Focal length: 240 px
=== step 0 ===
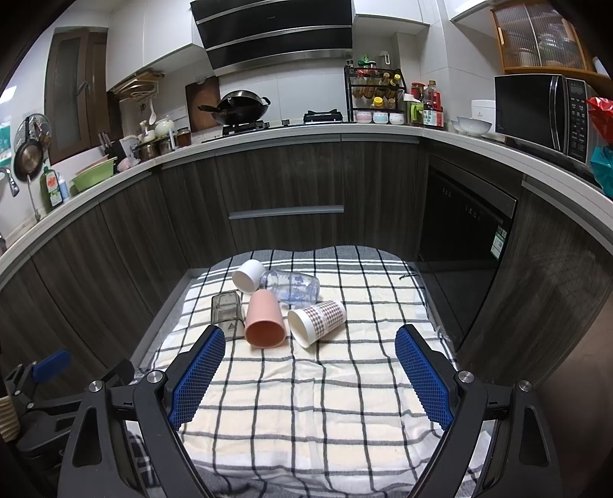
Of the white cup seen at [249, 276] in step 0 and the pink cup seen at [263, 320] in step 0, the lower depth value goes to the pink cup.
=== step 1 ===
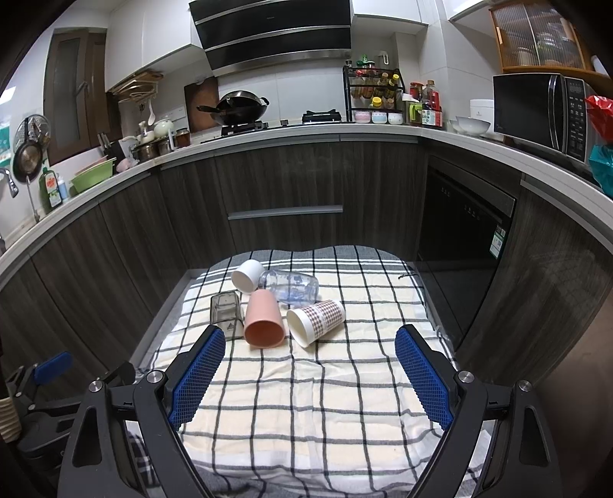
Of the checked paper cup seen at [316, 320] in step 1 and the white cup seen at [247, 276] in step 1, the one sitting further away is the white cup.
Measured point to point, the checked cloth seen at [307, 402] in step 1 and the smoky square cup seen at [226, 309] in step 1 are 28.9 centimeters apart.
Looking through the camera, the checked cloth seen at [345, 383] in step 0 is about 34.4 centimeters away.
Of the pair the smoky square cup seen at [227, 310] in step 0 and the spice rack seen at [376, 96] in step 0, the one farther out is the spice rack.
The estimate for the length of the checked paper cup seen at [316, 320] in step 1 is 11.0 centimeters.
